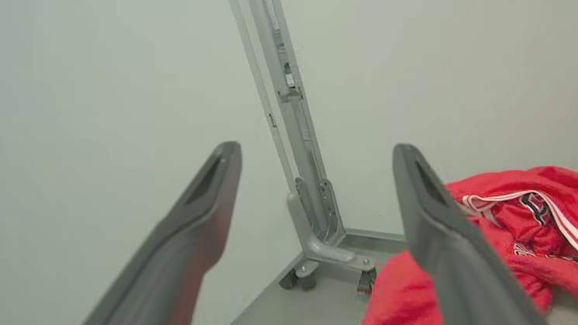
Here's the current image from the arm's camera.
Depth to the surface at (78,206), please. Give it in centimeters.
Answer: ~63.7 cm
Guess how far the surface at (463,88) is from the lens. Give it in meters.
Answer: ~0.739 m
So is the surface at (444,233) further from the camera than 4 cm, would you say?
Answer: yes
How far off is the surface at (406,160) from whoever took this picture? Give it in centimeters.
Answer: ~9.6 cm
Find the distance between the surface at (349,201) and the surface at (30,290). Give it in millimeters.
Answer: ~726 mm
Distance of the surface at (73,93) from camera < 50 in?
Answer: yes
